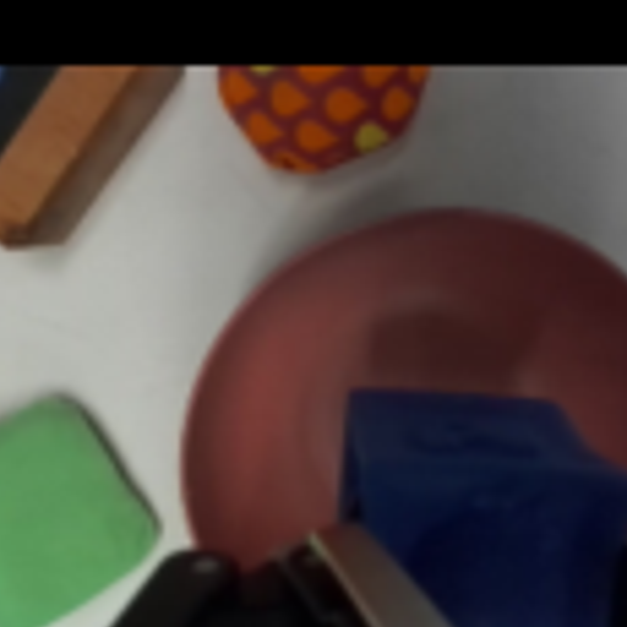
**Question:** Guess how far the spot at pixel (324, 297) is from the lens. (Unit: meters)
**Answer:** 0.252m

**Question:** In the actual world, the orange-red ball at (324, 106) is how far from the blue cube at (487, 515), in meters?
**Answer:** 0.146m

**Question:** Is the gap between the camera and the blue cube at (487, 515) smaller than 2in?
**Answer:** no

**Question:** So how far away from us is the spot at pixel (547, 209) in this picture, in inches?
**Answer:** 10.5in

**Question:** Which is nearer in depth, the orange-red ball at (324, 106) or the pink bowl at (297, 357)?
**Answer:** the orange-red ball

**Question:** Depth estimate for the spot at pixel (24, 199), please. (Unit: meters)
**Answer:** 0.233m

